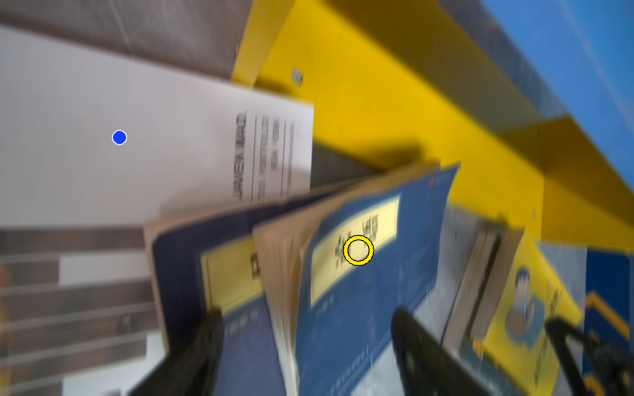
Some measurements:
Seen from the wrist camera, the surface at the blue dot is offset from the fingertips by 8.4 centimetres to the left.
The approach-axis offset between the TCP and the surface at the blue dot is 3.9 centimetres.
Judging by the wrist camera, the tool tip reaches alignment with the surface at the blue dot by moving up.
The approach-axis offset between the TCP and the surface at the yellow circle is 5.0 centimetres.
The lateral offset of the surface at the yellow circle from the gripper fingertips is 3.2 centimetres to the right.
